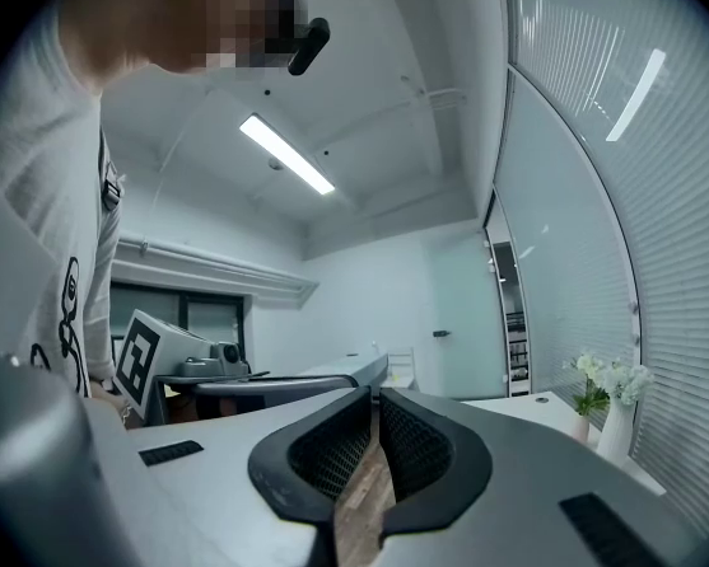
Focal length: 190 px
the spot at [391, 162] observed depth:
8.3 ft
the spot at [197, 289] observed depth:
6.9 ft
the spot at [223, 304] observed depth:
8.3 ft
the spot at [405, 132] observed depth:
6.7 ft
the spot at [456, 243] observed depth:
7.6 ft
